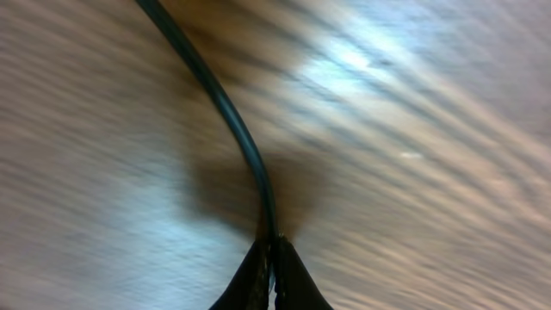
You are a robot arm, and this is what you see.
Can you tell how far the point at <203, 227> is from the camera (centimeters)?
9.1cm.

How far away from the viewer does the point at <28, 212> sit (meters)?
About 0.086m from the camera.

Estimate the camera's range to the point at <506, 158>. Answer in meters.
That's 0.087m.

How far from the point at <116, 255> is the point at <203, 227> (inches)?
Around 1.3in.

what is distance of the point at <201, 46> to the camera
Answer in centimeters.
It's roughly 7.0cm from the lens.

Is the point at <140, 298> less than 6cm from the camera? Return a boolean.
false

